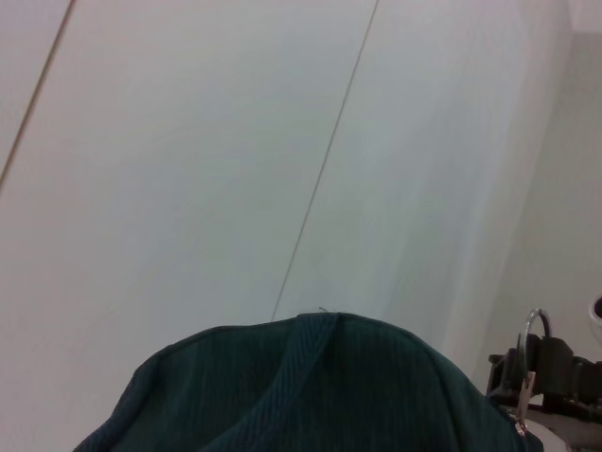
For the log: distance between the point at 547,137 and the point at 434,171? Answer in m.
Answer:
About 0.731 m.
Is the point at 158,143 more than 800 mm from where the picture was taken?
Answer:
No
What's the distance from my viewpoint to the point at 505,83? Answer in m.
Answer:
Looks like 1.193 m.
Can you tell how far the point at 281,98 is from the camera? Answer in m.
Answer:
Close to 0.607 m.
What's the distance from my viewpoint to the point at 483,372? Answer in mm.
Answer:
Approximately 1497 mm.
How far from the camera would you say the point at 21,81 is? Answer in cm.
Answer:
Around 38.2 cm.
